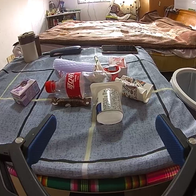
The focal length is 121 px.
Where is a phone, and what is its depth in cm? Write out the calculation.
Position in the image: (119, 49)
Endpoints: (101, 49), (137, 49)
Size in the image = 137 - 101 = 36 px
True size ≈ 16.3 cm
Distance = focal length × true size / size in the image = 121 × 16.3 / 36 = 54.8 cm
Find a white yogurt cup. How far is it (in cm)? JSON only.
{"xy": [108, 102], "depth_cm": 19.7}
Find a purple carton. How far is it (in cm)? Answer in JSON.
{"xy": [25, 91], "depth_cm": 24.9}
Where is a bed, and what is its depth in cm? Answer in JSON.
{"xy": [123, 33], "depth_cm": 109.7}
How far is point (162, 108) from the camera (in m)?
0.239
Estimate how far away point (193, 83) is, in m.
0.391
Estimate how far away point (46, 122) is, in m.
0.089
